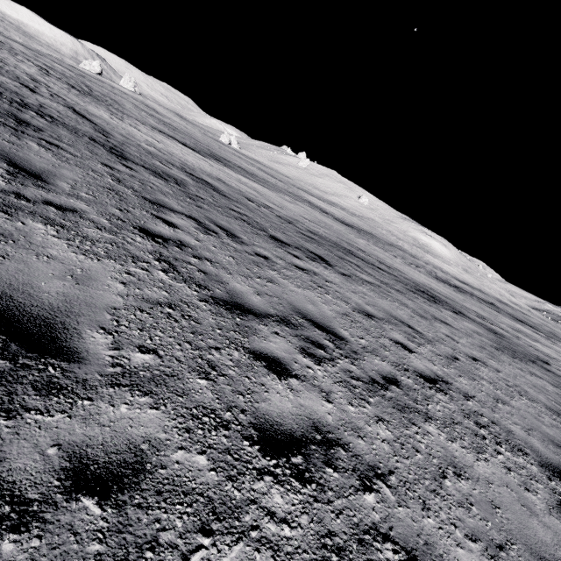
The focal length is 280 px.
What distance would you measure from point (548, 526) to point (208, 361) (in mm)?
4368

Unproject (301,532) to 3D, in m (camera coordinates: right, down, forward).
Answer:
(0.15, 1.70, 1.89)

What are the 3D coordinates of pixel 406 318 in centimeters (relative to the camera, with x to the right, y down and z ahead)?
(390, 118, 870)

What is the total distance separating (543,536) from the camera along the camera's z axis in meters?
3.07

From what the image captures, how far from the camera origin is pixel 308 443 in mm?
2592

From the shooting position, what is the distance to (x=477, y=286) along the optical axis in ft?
205

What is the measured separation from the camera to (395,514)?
2395 mm

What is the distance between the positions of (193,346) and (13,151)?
5.58 m

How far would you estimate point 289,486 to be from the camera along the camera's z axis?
214 cm

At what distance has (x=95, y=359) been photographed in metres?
2.27

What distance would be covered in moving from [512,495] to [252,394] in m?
3.52

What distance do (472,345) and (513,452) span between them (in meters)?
6.11

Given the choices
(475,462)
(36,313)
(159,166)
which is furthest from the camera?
(159,166)

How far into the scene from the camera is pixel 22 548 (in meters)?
1.25

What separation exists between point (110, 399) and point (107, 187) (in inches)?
218

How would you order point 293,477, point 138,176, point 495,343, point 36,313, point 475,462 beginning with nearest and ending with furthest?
point 293,477 → point 36,313 → point 475,462 → point 138,176 → point 495,343

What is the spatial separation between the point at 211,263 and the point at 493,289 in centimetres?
9336

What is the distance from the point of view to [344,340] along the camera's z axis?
5.09 meters

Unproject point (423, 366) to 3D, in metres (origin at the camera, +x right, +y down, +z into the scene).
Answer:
(2.98, 1.80, 5.83)

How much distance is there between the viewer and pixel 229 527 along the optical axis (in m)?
1.71

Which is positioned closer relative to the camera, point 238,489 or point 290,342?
point 238,489

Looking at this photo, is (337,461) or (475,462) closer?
(337,461)

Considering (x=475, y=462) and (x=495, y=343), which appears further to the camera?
(x=495, y=343)
